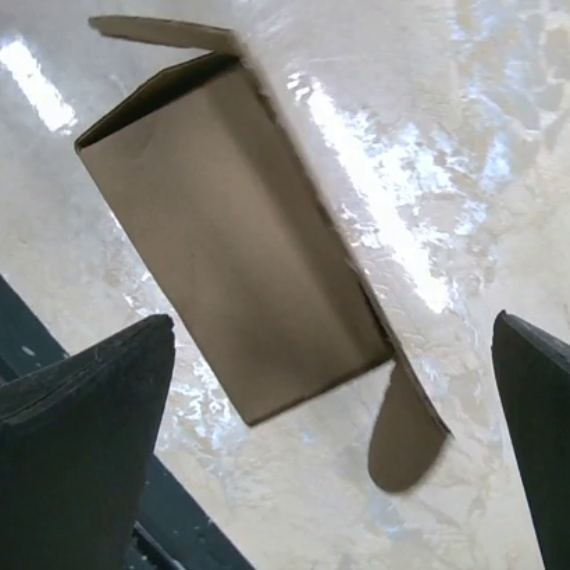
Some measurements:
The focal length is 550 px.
The lateral correction needed for the box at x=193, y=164 is to the left.
Only counting the approach direction, the box is forward of the fingertip plane by 1.8 in.
